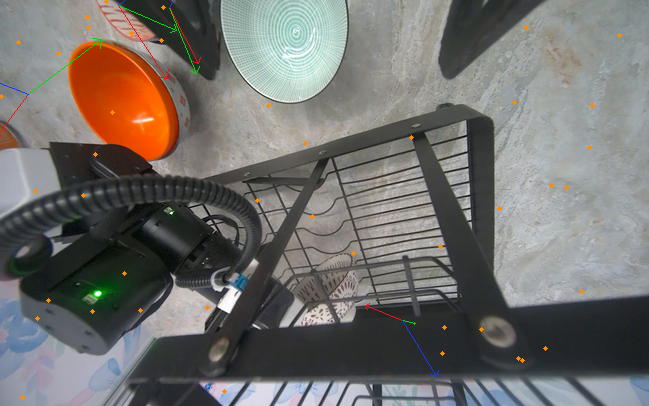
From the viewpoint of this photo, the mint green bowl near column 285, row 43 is 23.8 cm away.
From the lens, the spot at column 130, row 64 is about 25.8 cm away.
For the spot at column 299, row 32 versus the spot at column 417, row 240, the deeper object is the spot at column 417, row 240.
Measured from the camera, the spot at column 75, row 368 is 52.9 cm away.
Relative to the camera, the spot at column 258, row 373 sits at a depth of 8.0 cm.
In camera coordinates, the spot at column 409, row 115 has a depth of 26.5 cm.
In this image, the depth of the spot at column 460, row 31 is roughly 7.9 cm.
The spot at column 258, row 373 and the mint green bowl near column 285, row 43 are 26.3 cm apart.
